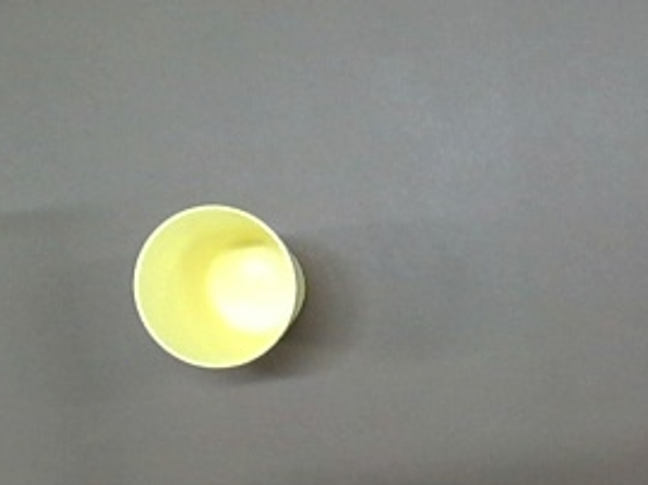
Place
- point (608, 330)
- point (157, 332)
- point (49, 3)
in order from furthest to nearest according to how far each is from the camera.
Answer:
point (49, 3) > point (608, 330) > point (157, 332)

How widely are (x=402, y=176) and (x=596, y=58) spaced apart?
0.125 m

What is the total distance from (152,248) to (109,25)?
156 mm

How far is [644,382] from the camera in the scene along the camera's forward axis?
1.645ft

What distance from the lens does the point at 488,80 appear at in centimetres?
52.3

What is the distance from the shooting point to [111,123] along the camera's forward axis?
21.81 inches

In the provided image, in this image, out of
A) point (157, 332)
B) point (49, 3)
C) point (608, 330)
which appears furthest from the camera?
point (49, 3)

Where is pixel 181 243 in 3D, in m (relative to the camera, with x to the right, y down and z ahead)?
(-0.070, 0.002, 0.487)

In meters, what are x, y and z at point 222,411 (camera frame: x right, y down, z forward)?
(-0.057, 0.097, 0.538)

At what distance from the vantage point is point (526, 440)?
20.09 inches

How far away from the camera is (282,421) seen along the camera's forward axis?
53.2cm

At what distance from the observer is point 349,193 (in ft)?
1.746

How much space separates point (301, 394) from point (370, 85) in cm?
17.7

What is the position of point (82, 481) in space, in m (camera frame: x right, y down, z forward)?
(-0.137, 0.138, 0.548)

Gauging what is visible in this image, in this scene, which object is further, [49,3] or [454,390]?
[49,3]

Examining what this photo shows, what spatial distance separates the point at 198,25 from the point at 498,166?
0.597ft

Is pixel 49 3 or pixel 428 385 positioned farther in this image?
pixel 49 3

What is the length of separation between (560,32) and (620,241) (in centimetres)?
11.9

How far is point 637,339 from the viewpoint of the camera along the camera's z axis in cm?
50.3

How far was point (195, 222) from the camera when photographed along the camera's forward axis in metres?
0.468

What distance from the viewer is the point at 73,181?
0.556 metres

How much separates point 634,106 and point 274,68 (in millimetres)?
200
